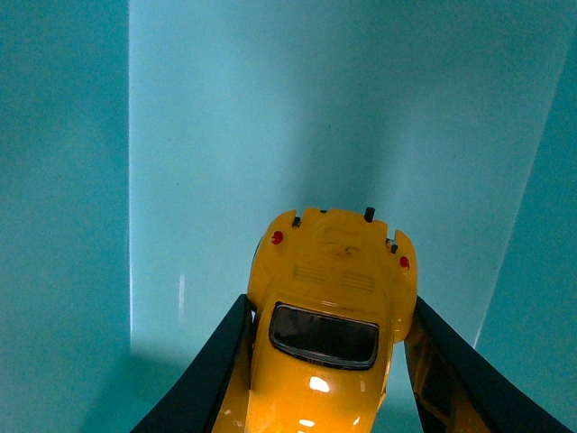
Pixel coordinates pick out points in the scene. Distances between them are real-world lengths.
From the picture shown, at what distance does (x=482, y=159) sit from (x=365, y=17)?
0.088 meters

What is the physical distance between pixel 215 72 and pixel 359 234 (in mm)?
138

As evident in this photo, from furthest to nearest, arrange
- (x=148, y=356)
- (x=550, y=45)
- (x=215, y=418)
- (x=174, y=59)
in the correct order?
(x=148, y=356), (x=174, y=59), (x=550, y=45), (x=215, y=418)

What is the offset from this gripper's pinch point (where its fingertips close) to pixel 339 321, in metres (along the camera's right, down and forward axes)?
(0.002, 0.000, -0.024)

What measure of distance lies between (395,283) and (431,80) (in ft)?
0.415

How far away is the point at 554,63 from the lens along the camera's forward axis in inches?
6.32

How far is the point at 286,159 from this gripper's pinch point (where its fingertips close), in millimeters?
104

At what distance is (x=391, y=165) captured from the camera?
0.181 m

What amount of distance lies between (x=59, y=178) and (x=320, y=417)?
0.146 metres

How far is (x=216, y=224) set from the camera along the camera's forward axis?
203mm

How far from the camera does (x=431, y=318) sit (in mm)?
81

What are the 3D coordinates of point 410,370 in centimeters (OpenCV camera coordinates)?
(2.9, 3.5, 8.4)

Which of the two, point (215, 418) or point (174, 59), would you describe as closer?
point (215, 418)

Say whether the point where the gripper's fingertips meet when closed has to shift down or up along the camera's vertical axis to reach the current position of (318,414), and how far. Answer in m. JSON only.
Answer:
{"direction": "down", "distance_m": 0.021}

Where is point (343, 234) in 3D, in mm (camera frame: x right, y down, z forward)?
(13, 3, 87)

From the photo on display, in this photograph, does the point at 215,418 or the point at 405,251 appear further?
the point at 405,251

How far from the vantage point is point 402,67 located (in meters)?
0.171

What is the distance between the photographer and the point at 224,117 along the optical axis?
0.624 ft

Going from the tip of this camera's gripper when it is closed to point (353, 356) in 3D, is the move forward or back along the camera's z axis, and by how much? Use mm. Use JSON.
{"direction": "back", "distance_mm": 25}

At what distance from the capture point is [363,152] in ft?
0.596

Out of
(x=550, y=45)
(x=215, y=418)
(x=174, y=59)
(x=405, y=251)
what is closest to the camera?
(x=215, y=418)

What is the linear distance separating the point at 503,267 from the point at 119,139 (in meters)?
0.213

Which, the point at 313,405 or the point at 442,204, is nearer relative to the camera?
the point at 313,405

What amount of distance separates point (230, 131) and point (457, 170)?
0.118m

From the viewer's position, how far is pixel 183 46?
0.184 m

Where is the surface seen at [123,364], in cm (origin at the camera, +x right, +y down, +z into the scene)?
(-10.4, 9.0, 22.6)

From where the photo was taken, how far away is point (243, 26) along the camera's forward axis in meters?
0.177
